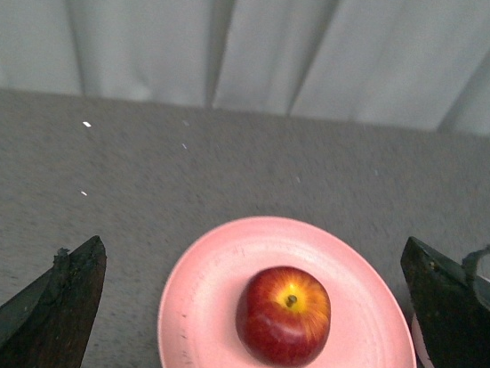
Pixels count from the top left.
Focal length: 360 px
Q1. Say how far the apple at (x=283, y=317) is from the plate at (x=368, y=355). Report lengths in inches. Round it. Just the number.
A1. 5

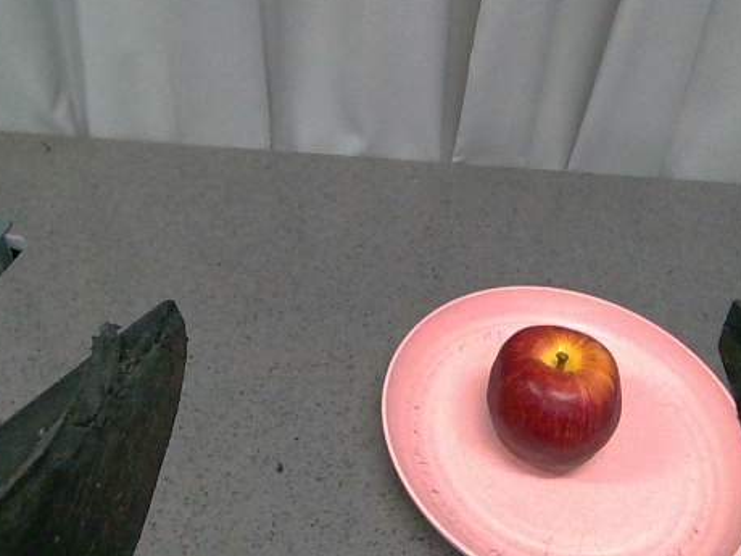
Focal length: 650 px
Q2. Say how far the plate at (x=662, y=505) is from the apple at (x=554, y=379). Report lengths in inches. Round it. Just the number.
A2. 4

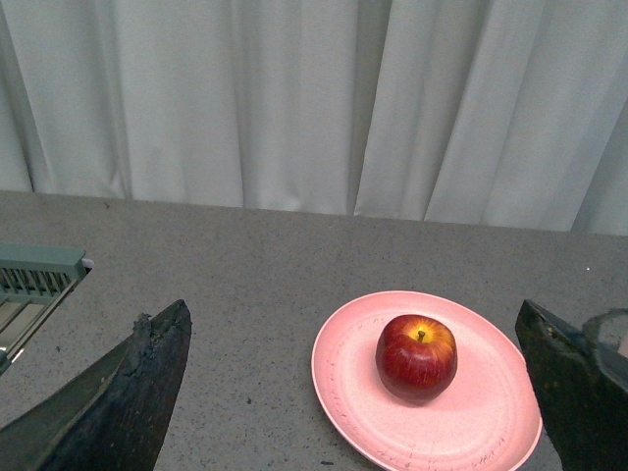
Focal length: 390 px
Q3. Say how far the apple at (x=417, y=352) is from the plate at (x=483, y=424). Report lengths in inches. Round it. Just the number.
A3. 4

